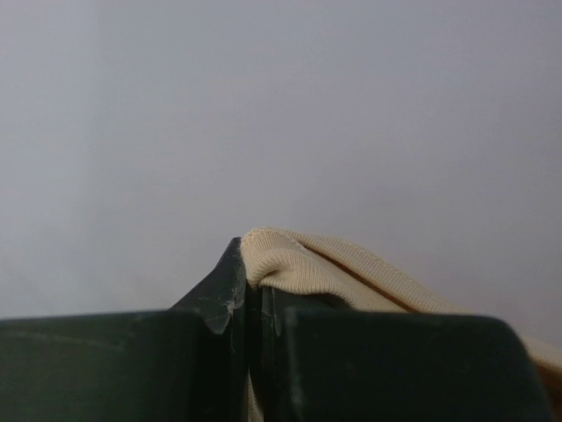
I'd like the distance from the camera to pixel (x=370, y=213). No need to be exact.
The depth of pixel (x=370, y=213) is 36 cm.
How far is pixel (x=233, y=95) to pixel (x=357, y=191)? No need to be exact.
Measured point to point, pixel (x=233, y=95) and pixel (x=357, y=191) are 14 cm apart.
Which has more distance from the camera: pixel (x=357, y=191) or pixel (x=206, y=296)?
Measured from the camera, the farther of pixel (x=206, y=296) and pixel (x=357, y=191) is pixel (x=357, y=191).
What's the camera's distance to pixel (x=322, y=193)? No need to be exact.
Pixel (x=322, y=193) sits 35 cm from the camera.
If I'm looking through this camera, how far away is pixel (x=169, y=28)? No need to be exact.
The z-distance from the camera to pixel (x=169, y=28) is 33 cm.
